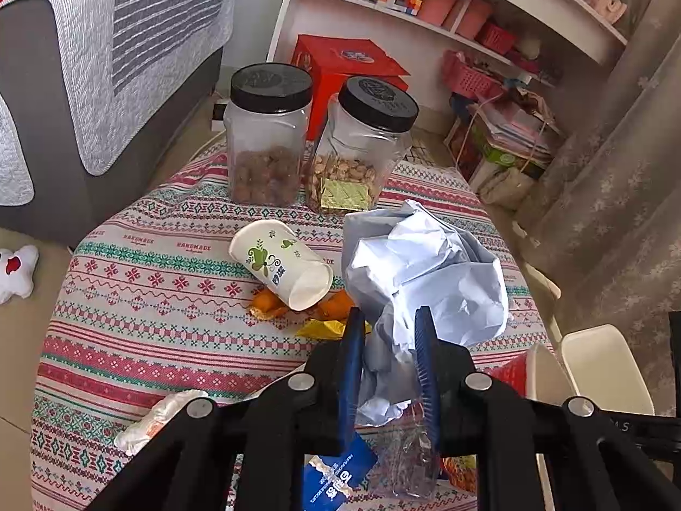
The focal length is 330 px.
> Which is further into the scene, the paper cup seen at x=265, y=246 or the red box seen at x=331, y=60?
the red box
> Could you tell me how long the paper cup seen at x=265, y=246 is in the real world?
99 millimeters
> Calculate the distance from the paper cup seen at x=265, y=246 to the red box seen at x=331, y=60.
707 millimeters
